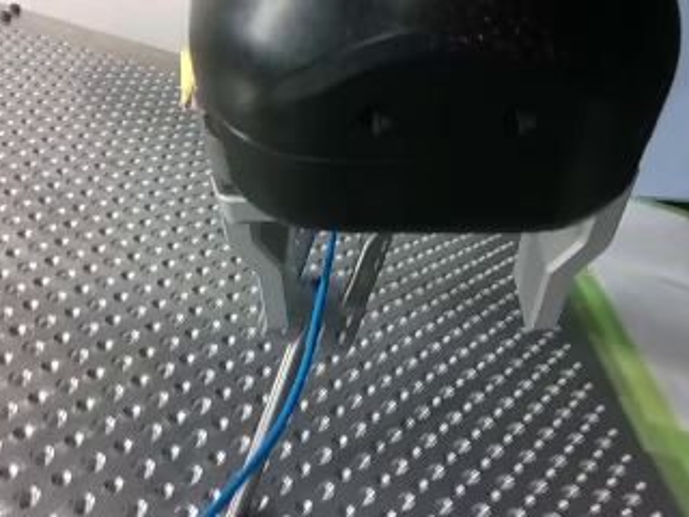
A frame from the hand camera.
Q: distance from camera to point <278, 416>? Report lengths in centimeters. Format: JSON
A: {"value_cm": 23.1}
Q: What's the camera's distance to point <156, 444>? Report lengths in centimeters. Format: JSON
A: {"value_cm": 28.9}
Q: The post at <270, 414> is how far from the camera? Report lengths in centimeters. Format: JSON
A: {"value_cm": 23.4}
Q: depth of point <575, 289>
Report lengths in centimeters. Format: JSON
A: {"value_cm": 54.8}
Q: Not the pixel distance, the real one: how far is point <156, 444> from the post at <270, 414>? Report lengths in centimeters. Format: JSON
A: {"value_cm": 8.3}
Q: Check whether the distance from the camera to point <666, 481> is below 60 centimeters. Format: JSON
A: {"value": true}
